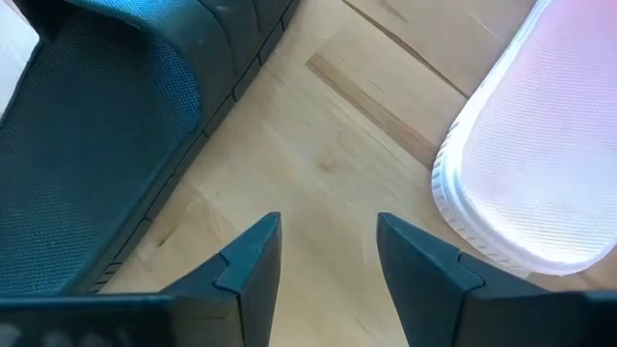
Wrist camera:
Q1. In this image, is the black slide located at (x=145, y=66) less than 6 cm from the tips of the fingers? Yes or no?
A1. No

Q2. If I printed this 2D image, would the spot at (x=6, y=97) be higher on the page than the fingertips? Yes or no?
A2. Yes

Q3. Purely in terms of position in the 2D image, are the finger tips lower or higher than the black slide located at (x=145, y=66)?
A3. Lower

